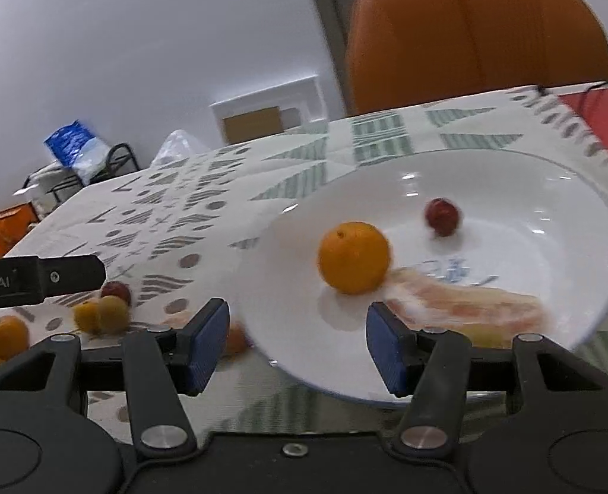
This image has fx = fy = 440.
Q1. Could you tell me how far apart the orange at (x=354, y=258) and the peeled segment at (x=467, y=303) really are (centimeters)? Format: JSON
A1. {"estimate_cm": 7.5}

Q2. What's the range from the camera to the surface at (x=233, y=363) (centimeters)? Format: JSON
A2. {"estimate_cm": 24.9}

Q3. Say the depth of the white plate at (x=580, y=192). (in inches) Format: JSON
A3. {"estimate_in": 8.7}

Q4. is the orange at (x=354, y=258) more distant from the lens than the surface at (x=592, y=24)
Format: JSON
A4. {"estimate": false}

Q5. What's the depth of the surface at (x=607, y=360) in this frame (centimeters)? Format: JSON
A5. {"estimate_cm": 17.0}

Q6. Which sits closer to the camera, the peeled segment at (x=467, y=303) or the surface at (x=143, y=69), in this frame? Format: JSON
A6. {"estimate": "peeled segment at (x=467, y=303)"}

